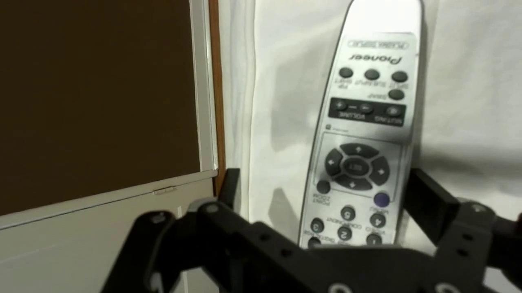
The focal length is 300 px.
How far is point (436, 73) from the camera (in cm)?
14.9
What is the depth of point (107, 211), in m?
1.012
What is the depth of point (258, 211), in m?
0.213
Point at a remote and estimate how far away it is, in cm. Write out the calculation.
Location: (363, 143)
Edge pixels: (319, 116), (412, 132)
Apparent size = √((412 - 319)² + (132 - 116)²) = 94 px
Actual size ≈ 4.3 cm
Distance from the camera = focal length × actual size / apparent size = 300 × 4.3 / 94 = 13.7 cm
